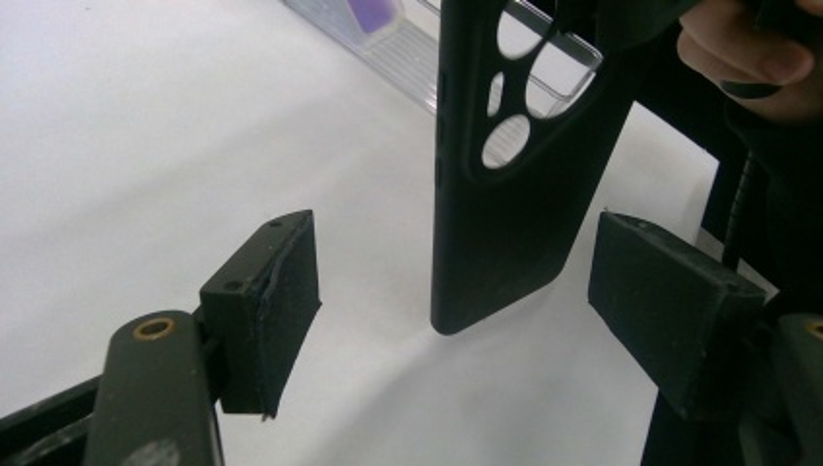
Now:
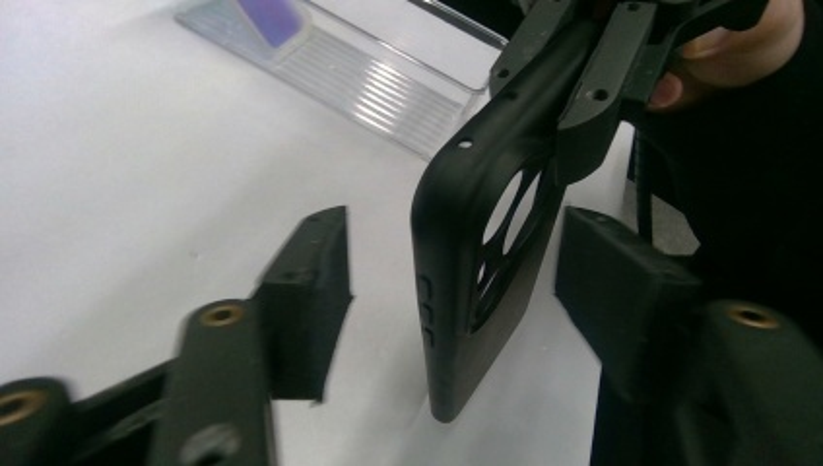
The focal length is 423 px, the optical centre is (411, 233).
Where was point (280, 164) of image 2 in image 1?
[355, 143]
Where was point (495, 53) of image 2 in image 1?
[580, 68]
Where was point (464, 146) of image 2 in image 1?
moved
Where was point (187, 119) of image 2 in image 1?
[276, 89]
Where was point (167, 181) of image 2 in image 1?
[251, 143]
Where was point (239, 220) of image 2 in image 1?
[310, 189]
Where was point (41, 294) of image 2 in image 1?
[128, 225]
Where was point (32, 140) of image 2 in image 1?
[141, 88]
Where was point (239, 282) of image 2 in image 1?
hidden
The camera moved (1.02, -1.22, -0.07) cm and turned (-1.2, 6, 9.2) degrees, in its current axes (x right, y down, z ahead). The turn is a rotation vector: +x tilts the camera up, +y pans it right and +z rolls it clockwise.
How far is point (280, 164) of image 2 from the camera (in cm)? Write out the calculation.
In image 1: (355, 143)
Lens distortion: small
With the camera's turn undone = (355, 143) rotated by (1.2, -6, -9.2) degrees = (294, 146)
Disparity in y = 146 - 164 = -18 px
Pixels from centre = 146 - 233 = -87 px
Depth = (focal length * move down - pixels from centre * move ahead) / disparity = (423 * (-1.22) - (-87) * (-0.07)) / (-18) = (-516.06 - 6.09) / (-18) = -522.15 / (-18) = 29.0 cm
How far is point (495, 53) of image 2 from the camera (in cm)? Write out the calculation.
In image 1: (580, 68)
Lens distortion: small
With the camera's turn undone = (580, 68) rotated by (1.2, -6, -9.2) degrees = (504, 42)
Disparity in y = 42 - 53 = -11 px
Pixels from centre = 42 - 233 = -191 px
Depth = (focal length * move down - pixels from centre * move ahead) / disparity = (423 * (-1.22) - (-191) * (-0.07)) / (-11) = (-516.06 - 13.37) / (-11) = -529.43 / (-11) = 48.1 cm
